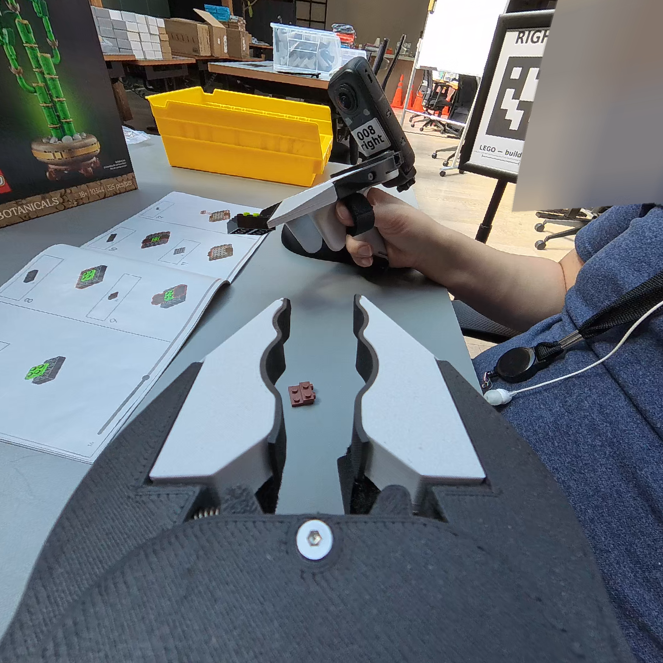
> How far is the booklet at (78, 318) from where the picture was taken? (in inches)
9.8 in.
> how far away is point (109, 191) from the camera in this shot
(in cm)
42.2 cm.
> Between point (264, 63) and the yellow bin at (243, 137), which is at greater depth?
Point (264, 63).
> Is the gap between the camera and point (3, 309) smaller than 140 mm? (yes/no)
No.
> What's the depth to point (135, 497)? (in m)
0.059 m.
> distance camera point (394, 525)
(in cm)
5.3 cm.
